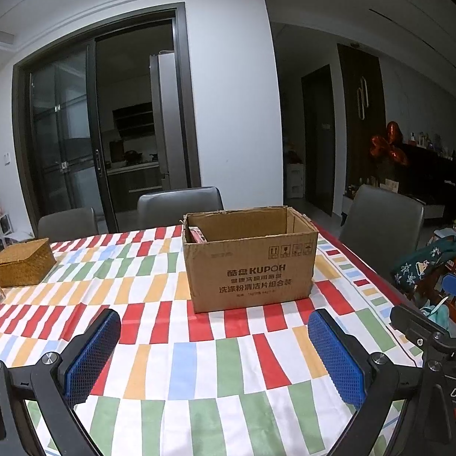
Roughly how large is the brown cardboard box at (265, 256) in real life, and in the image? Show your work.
True size: about 23.0 cm
Endpoints: (185, 263), (315, 252)
Size in the image = sqrt((315 - 185)^2 + (263 - 252)^2) = 130 px
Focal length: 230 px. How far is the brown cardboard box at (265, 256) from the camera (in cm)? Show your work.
Depth = focal length * true size / size in the image = 230 * 23.0 / 130 = 40.7 cm
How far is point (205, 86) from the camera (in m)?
1.257
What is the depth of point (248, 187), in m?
1.598
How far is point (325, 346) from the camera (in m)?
0.091
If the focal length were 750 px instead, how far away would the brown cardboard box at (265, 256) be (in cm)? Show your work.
Depth = focal length * true size / size in the image = 750 * 23.0 / 130 = 132.7 cm
